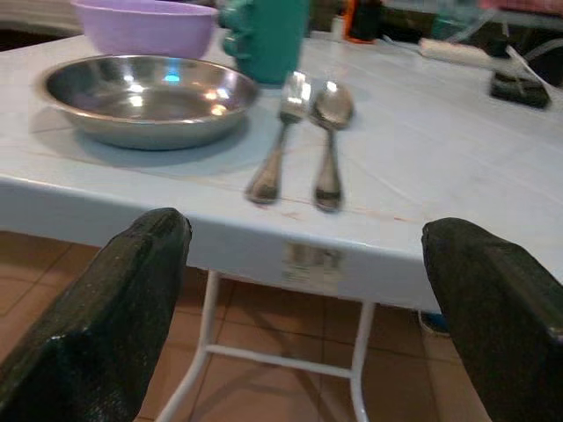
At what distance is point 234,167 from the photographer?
243 mm

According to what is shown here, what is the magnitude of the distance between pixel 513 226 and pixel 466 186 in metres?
0.05

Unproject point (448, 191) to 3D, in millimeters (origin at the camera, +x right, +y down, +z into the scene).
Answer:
(116, -10, 251)

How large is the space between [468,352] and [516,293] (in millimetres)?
22

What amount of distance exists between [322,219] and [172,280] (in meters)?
0.13

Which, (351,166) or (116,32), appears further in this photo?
(116,32)

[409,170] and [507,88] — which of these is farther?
[507,88]

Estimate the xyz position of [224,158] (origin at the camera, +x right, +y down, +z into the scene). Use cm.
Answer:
(-4.1, -3.3, 25.2)

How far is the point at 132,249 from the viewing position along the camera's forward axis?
71mm

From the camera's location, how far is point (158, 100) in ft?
1.04

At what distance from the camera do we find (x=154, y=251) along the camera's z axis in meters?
0.07

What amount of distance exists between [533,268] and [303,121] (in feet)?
0.89

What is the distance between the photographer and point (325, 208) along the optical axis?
0.21 metres

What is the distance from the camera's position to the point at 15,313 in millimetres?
907

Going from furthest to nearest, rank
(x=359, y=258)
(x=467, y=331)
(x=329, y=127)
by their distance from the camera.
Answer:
(x=329, y=127) > (x=359, y=258) > (x=467, y=331)

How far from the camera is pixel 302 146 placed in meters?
0.28

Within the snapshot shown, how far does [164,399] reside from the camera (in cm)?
78.8

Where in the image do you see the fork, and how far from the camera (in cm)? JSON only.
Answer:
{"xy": [276, 145], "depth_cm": 27.2}
